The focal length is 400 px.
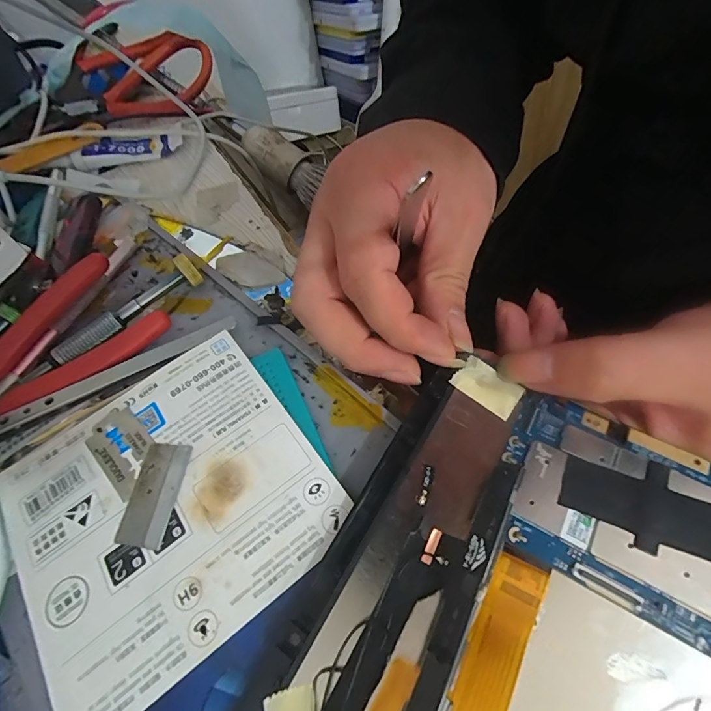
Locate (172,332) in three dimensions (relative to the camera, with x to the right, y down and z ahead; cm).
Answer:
(-9.7, -1.2, 21.3)

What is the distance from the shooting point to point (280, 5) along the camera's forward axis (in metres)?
0.791

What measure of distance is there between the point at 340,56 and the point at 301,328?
84.8 cm

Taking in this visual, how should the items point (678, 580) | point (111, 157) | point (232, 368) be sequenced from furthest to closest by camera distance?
1. point (111, 157)
2. point (232, 368)
3. point (678, 580)

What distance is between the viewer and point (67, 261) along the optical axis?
0.247m

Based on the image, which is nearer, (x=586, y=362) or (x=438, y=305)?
(x=586, y=362)

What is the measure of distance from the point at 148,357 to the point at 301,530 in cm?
11.6

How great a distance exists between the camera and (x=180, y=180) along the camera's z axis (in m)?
0.293

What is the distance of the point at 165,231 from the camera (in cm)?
25.7

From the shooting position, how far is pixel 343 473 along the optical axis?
0.543 ft

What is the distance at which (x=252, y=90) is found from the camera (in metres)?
0.392

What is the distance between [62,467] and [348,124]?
2.959 feet

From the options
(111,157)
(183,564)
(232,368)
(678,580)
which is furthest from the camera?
(111,157)

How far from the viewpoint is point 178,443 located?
6.68 inches

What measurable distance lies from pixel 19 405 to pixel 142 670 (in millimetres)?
133

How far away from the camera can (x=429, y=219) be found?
6.62 inches

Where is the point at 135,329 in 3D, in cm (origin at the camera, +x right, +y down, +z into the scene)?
(-11.2, -1.3, 20.5)

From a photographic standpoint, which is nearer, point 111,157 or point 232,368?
point 232,368

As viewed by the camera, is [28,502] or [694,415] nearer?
[694,415]

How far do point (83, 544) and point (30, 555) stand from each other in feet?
0.069

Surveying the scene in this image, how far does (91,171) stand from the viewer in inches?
11.76

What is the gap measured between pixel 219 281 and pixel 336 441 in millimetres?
119

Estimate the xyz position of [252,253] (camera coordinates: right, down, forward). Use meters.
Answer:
(-0.062, -0.061, 0.242)
